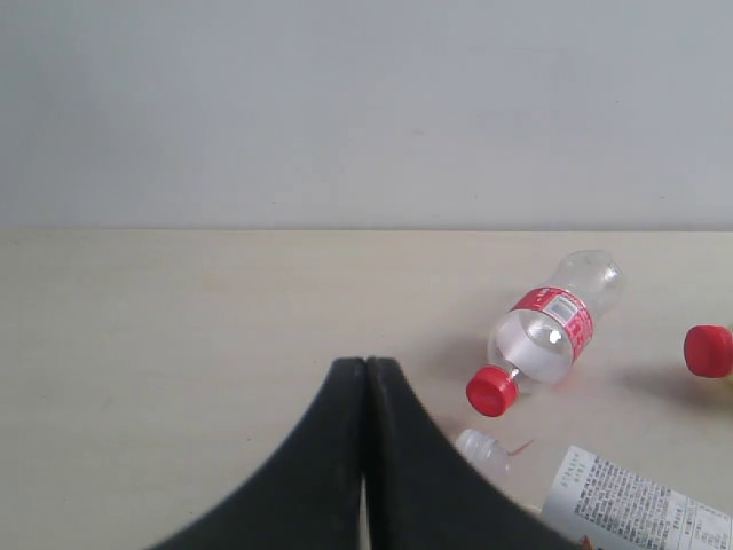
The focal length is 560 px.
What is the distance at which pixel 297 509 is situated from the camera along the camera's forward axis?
0.07m

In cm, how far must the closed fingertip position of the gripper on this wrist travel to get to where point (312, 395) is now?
32.7

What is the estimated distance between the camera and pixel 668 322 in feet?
1.78

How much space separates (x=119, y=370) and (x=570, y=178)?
55.1 centimetres

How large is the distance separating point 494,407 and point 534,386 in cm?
6.8

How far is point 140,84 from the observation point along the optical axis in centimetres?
61.1

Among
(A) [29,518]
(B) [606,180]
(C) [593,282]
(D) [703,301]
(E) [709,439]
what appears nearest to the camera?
(A) [29,518]

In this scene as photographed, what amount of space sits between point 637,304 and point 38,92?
0.66 m

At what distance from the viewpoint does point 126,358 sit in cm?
47.0

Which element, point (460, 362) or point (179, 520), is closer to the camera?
point (179, 520)

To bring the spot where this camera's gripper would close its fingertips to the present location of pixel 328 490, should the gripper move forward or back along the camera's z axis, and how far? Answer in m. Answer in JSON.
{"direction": "back", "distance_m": 0.050}

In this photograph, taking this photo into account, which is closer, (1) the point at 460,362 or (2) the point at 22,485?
(2) the point at 22,485

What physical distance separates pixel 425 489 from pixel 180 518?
31.9 cm

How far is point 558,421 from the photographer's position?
16.52 inches

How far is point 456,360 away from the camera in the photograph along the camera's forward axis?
0.48 meters

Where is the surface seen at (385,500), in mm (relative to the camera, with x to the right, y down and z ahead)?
(3, 31, 71)

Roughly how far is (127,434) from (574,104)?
569 millimetres

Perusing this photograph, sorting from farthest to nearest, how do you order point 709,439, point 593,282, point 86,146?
point 86,146
point 593,282
point 709,439

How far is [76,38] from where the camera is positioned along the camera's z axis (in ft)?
1.92

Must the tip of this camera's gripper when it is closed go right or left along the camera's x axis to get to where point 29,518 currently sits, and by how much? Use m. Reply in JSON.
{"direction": "left", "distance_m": 0.199}

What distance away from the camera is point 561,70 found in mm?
637

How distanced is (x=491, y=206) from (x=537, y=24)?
21.7 cm

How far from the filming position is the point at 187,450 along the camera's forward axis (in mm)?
383

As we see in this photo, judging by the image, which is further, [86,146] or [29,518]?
[86,146]

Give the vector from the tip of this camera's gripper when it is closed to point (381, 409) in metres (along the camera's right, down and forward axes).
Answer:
(0.001, -0.006, -0.027)

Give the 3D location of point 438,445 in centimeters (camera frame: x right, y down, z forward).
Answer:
(1.1, 2.9, 8.3)

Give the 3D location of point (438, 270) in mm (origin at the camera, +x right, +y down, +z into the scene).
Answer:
(81, 24, 620)
